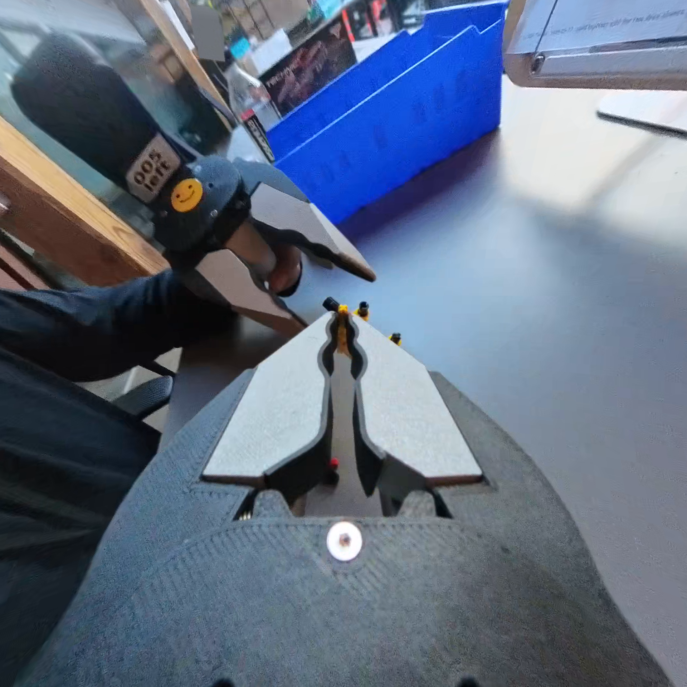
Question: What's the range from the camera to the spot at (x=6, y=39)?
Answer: 2782 mm

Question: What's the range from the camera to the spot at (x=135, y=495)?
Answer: 60 mm

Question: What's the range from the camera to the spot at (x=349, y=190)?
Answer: 363 mm

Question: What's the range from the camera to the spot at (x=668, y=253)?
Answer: 173 mm

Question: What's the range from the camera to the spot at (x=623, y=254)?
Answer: 185 mm

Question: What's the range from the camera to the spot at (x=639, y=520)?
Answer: 119 mm

